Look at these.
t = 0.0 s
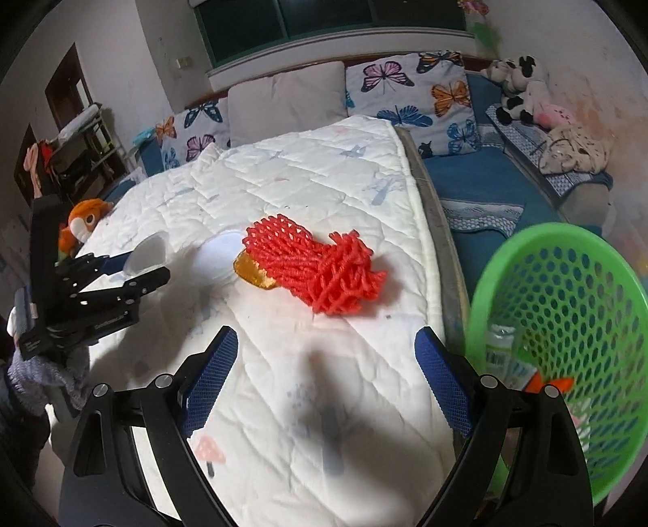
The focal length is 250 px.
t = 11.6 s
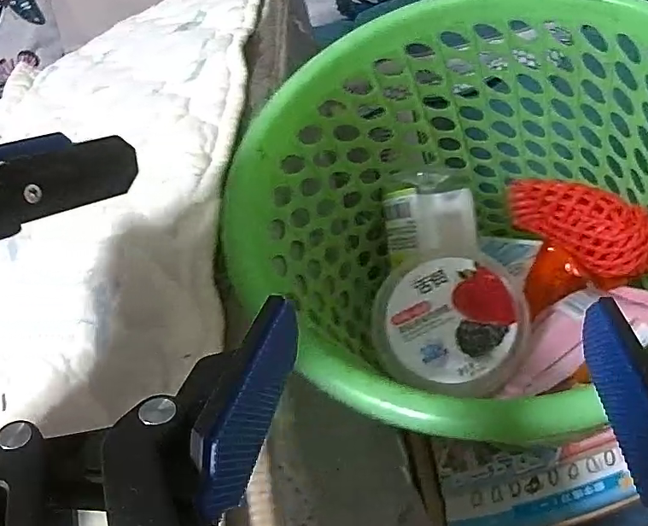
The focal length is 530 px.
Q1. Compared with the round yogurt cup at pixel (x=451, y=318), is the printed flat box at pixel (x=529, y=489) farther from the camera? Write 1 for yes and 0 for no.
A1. 1

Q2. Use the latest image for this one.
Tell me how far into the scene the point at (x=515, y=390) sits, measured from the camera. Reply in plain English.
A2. Roughly 276 millimeters from the viewpoint.

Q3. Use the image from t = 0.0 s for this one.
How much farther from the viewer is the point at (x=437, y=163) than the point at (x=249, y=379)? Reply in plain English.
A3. About 719 millimeters.

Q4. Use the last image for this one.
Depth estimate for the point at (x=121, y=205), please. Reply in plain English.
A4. The point at (x=121, y=205) sits about 313 millimeters away.

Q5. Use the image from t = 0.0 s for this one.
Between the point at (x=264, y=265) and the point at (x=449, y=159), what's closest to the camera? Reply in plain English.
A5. The point at (x=264, y=265) is nearer.

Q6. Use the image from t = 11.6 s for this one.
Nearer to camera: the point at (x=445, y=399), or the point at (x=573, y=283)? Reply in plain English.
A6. It's the point at (x=445, y=399).

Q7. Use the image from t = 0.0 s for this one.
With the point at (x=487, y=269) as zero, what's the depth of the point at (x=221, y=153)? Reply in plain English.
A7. by 354 millimeters

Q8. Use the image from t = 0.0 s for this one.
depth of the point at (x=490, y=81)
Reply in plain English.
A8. 746 millimeters, roughly.

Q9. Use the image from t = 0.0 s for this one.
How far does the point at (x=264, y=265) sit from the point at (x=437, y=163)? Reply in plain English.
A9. I get 936 millimeters.

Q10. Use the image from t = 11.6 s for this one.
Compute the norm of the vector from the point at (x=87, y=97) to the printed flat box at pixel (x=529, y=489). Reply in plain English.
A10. Looks like 531 millimeters.

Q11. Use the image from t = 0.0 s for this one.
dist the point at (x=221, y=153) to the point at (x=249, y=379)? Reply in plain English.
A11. roughly 527 millimeters

